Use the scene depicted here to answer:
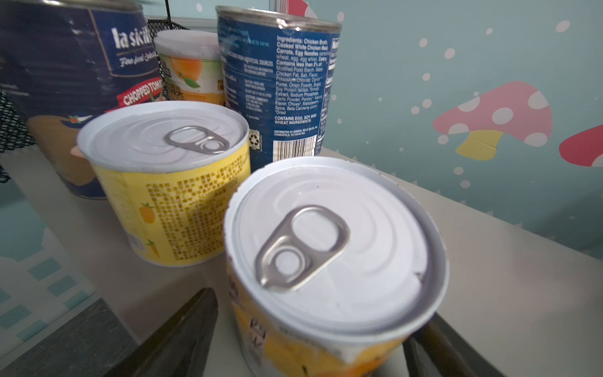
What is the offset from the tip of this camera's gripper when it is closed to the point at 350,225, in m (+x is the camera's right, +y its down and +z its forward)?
(0.016, -0.037, -0.021)

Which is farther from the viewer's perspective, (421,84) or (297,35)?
(421,84)

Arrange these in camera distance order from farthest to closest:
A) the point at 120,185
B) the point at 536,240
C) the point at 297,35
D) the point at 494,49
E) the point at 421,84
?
the point at 421,84 → the point at 494,49 → the point at 536,240 → the point at 297,35 → the point at 120,185

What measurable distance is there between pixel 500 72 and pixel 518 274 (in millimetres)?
438

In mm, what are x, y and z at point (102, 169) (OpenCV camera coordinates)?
(-82, -5, 84)

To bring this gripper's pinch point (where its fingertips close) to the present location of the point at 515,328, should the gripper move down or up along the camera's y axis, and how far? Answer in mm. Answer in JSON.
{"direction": "down", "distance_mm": 23}

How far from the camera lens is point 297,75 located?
0.430 feet

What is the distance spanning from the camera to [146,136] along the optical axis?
10.3 cm

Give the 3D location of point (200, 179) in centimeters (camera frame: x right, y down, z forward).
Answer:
(-4.7, -0.1, 9.4)

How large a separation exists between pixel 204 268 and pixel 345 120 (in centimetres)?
57.1

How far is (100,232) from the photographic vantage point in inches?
5.06

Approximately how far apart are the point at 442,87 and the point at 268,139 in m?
0.482

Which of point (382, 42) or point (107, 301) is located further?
point (382, 42)

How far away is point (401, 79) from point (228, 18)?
48.6 centimetres

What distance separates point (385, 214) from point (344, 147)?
598mm

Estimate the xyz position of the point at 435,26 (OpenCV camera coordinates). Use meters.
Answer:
(0.264, -0.295, 0.427)

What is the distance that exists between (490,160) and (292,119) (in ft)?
1.771

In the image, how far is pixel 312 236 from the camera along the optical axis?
0.068 meters

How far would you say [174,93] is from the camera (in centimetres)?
18.6

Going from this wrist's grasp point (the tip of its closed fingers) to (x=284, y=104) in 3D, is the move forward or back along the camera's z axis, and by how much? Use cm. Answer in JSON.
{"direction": "forward", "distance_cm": 4.5}

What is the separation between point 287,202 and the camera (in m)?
0.078

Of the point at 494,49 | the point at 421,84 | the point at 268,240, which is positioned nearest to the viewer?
the point at 268,240

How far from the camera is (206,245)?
0.379 feet

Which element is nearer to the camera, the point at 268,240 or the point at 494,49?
the point at 268,240

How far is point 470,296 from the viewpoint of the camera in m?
0.125

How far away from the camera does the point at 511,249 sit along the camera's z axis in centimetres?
15.7

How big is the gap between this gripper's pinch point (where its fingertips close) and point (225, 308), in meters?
0.041
